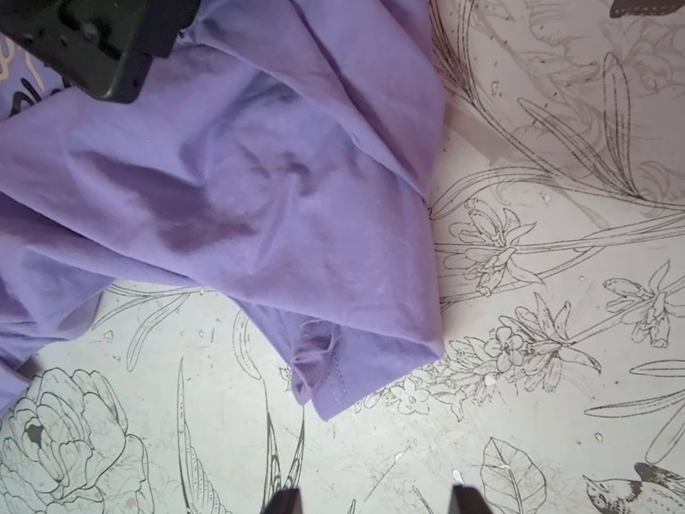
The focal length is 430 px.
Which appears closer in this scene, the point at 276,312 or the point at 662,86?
the point at 662,86

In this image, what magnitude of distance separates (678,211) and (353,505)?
224 millimetres

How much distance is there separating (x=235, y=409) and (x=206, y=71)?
175 millimetres

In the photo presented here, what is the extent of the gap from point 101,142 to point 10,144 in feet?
0.20

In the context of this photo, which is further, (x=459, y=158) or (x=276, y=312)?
(x=276, y=312)

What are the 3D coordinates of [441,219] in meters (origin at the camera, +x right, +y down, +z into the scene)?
(0.051, -0.018, 0.220)

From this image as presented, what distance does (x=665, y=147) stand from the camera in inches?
7.46

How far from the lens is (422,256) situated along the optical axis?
0.638ft

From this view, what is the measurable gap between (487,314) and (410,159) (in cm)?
8.5

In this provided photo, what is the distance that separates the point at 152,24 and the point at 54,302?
0.17 metres

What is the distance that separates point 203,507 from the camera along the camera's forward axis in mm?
281

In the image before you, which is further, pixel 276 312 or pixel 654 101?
pixel 276 312

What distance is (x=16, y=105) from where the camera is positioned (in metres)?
0.27

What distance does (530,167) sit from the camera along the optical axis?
206 mm

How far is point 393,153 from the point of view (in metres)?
0.19

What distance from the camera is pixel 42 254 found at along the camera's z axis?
23.8cm

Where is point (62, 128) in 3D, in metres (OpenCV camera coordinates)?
(-0.143, -0.061, 0.237)

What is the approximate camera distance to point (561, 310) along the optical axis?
0.688 feet

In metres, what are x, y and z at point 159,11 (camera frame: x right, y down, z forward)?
(-0.057, -0.072, 0.145)

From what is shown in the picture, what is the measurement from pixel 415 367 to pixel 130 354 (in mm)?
179

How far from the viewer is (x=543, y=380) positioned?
0.22m
